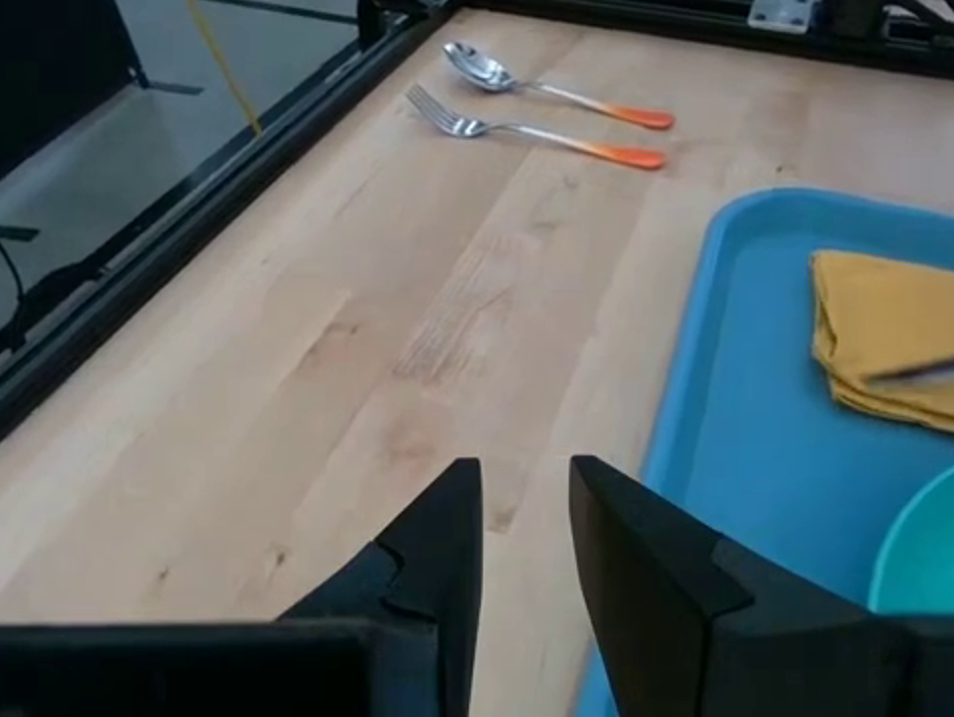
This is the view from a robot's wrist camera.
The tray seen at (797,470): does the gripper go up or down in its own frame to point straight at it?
To aim directly at the tray seen at (797,470), the end effector must shift, in its own frame, down.
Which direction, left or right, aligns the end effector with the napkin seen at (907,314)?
In the photo, the napkin seen at (907,314) is found to the right of the gripper.
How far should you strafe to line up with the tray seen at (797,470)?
The lateral shift required before the jaws line up with the tray seen at (797,470) is 151 mm right.
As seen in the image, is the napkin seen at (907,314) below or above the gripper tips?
The napkin seen at (907,314) appears above the gripper tips in the image.
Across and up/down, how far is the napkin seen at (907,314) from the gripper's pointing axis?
The sideways and vertical offset from the gripper's axis to the napkin seen at (907,314) is 237 mm right and 40 mm down.
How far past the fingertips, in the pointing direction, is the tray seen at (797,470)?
Counting only the direction the gripper points, the tray seen at (797,470) is ahead of the jaw tips by 176 mm.
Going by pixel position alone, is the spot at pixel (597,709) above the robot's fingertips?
No.
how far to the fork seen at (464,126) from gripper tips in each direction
Relative to the jaws and in their own frame, the fork seen at (464,126) is 8 mm left, 58 mm up and 446 mm forward.
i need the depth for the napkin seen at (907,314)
The photo places the napkin seen at (907,314) at a depth of 354 mm.
